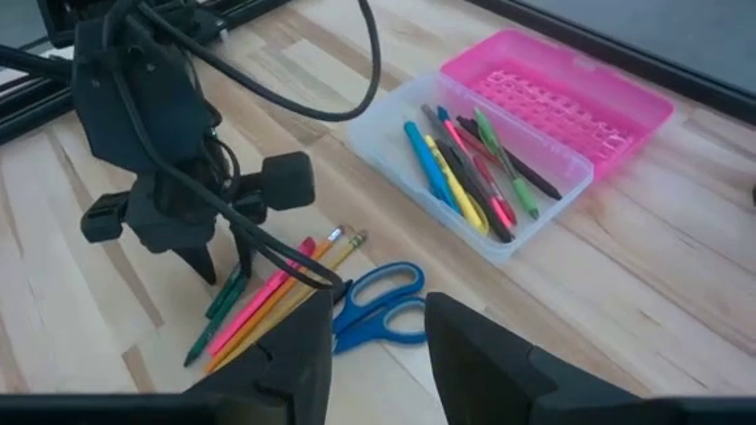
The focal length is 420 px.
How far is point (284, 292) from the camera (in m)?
0.378
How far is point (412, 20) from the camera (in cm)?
60.9
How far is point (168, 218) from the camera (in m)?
0.271
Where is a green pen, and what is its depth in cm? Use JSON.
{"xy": [485, 128], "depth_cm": 43.3}
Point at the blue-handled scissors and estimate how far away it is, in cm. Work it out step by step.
Position in the image: (360, 322)
Endpoints: (373, 270), (382, 339)
Apparent size = √((382 − 373)² + (339 − 270)²) = 70 px
Actual size ≈ 6.2 cm
Depth = focal length × actual size ÷ apparent size = 420 × 6.2 ÷ 70 = 37.2 cm
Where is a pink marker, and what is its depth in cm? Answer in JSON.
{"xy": [279, 277], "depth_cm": 38.1}
